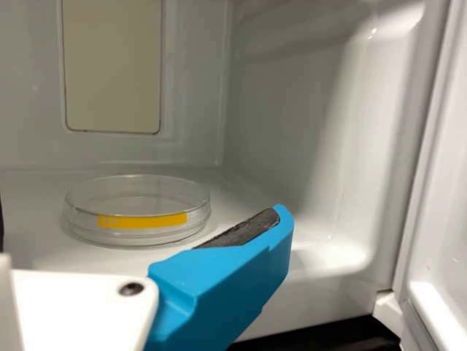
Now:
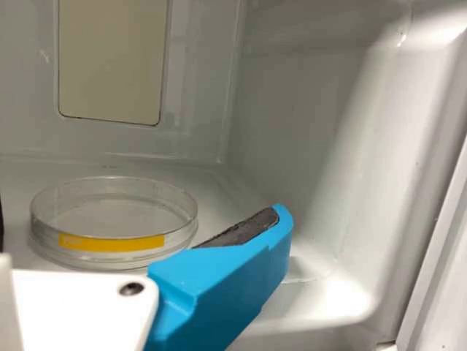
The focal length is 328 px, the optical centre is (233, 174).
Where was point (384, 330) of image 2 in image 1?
[381, 280]
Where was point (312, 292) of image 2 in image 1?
[316, 253]
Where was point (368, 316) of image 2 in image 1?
[366, 267]
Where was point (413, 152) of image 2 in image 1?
[388, 122]
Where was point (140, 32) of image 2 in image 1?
[136, 51]
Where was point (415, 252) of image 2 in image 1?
[399, 207]
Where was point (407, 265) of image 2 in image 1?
[394, 220]
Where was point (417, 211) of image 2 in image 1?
[397, 171]
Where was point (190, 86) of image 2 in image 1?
[184, 98]
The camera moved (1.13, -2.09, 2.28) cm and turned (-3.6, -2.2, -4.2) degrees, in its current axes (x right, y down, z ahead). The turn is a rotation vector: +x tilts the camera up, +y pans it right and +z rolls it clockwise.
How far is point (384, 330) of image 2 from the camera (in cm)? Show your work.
Same point in image 1: (381, 280)
Lens distortion: small
Corrected for the turn = (381, 280) rotated by (3.6, 2.2, 4.2) degrees = (386, 270)
Disparity in y = 270 - 330 = -60 px
Pixels from centre = 270 - 174 = 96 px
Depth = (focal length * move down - pixels from centre * move ahead) / disparity = (328 * (-2.09) - 96 * 2.28) / (-60) = (-685.52 - 218.88) / (-60) = -904.4 / (-60) = 15.1 cm
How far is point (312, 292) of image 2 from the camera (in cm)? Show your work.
Same point in image 1: (316, 253)
Lens distortion: small
Corrected for the turn = (316, 253) rotated by (3.6, 2.2, 4.2) degrees = (323, 238)
Disparity in y = 238 - 292 = -54 px
Pixels from centre = 238 - 174 = 64 px
Depth = (focal length * move down - pixels from centre * move ahead) / disparity = (328 * (-2.09) - 64 * 2.28) / (-54) = (-685.52 - 145.92) / (-54) = -831.44 / (-54) = 15.4 cm
